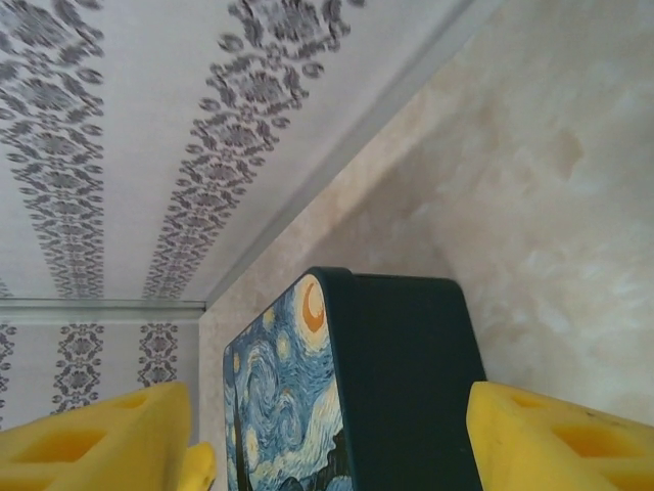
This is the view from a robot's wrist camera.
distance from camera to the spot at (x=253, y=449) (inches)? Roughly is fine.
Around 9 in.
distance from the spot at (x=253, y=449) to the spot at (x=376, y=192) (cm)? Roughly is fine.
Around 17 cm.
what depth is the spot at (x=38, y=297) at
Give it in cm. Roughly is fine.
Around 69 cm.
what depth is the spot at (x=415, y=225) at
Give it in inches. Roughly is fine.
Around 9 in.
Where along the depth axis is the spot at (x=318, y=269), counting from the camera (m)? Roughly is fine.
Around 0.17 m.
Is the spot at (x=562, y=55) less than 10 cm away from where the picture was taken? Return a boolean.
False
